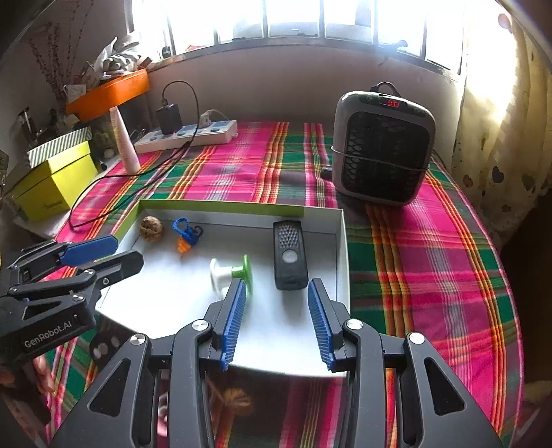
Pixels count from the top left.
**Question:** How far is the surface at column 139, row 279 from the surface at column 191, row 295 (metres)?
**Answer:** 0.068 m

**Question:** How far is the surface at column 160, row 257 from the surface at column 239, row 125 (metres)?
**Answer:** 0.380 m

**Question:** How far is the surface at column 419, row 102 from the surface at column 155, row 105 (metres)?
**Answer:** 0.771 m

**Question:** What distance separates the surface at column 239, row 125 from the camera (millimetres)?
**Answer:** 469 mm

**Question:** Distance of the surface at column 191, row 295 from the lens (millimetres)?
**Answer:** 177 mm

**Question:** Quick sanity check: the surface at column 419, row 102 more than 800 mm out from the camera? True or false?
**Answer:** False

